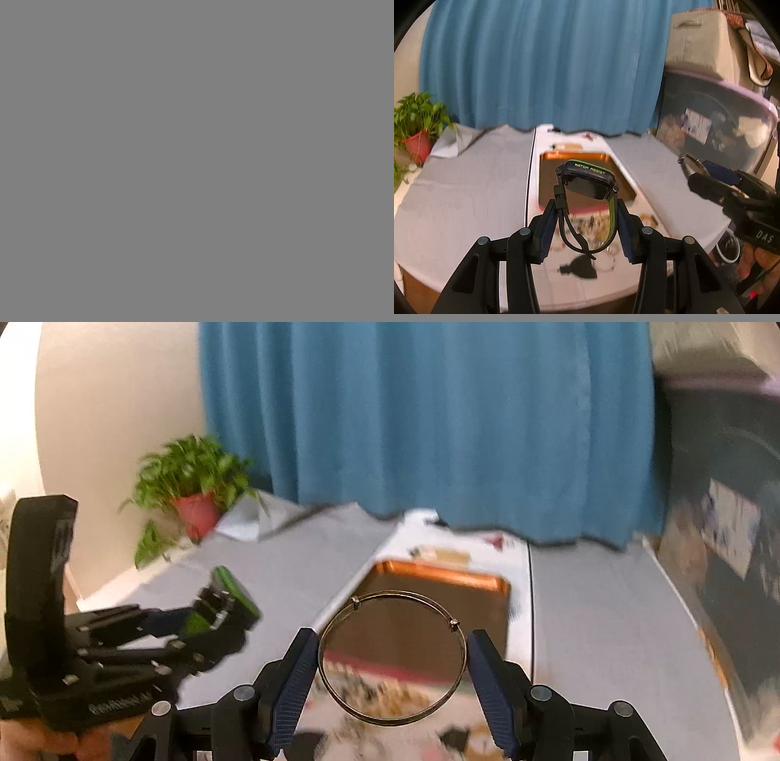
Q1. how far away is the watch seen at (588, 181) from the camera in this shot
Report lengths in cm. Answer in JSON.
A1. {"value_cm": 11.4}

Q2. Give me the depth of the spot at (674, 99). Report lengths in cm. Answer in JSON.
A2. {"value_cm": 62.3}

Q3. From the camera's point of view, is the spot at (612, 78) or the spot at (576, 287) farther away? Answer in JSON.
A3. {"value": "spot at (612, 78)"}

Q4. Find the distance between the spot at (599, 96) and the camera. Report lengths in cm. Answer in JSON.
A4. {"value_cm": 60.1}

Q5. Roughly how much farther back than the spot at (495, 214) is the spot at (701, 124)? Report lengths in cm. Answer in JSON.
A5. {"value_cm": 19.9}

